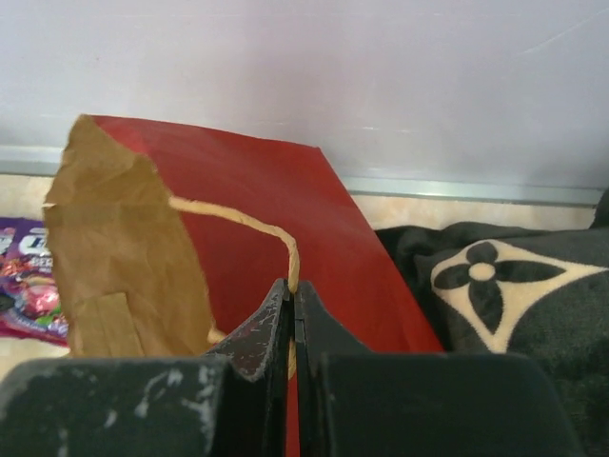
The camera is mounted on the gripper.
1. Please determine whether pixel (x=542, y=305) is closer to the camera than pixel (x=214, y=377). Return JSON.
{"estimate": false}
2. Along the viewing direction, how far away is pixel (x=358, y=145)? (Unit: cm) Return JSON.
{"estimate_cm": 46.6}
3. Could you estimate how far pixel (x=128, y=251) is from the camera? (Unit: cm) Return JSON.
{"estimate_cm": 30.2}
